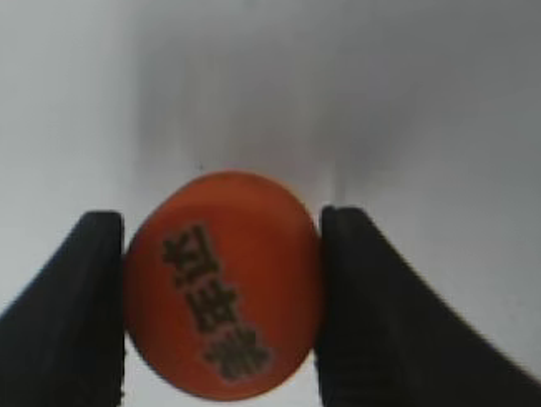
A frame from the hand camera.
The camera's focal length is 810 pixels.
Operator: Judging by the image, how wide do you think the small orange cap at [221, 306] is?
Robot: 2.6 centimetres
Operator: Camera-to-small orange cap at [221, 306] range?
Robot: 10.6 centimetres
